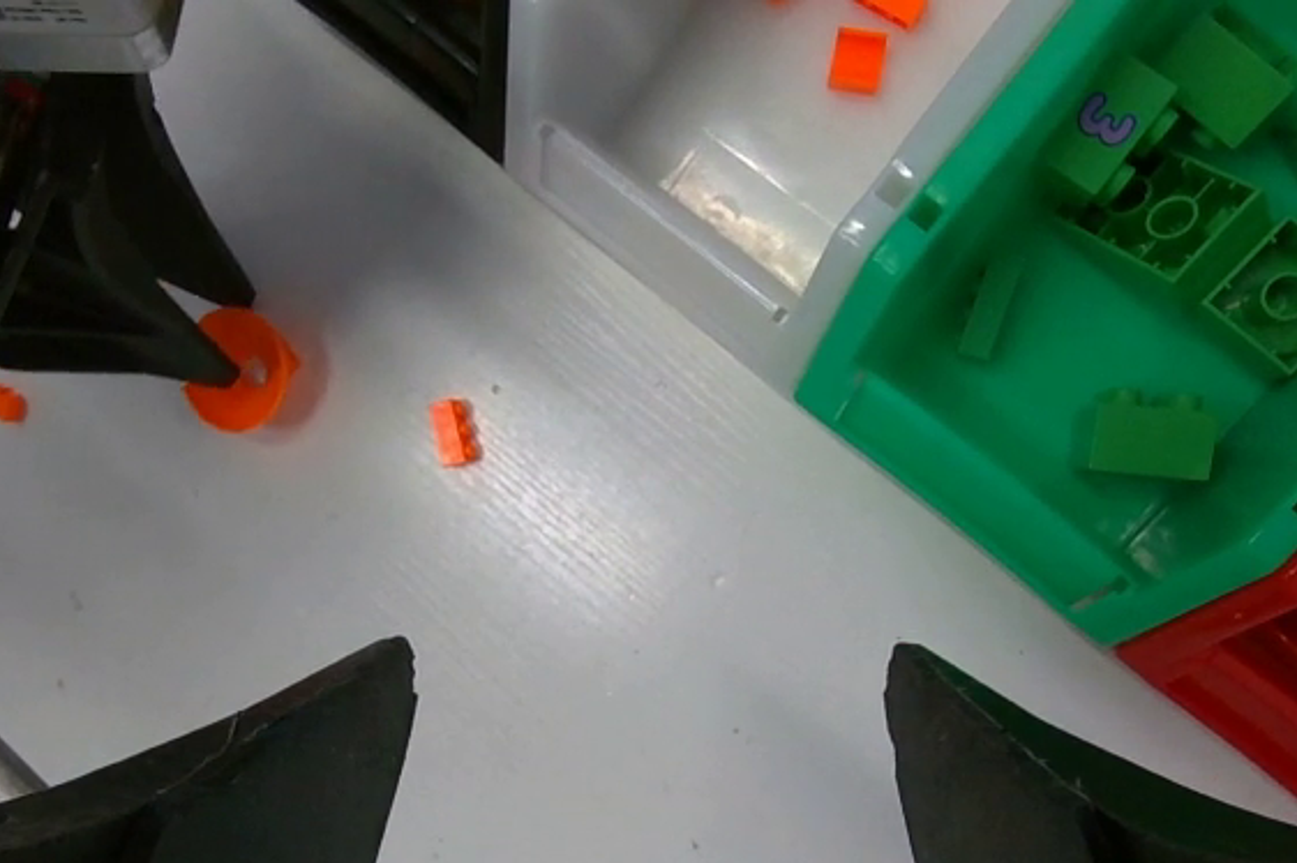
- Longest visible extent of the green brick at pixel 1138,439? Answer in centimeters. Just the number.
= 3
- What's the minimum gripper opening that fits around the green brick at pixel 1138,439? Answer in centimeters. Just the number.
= 2
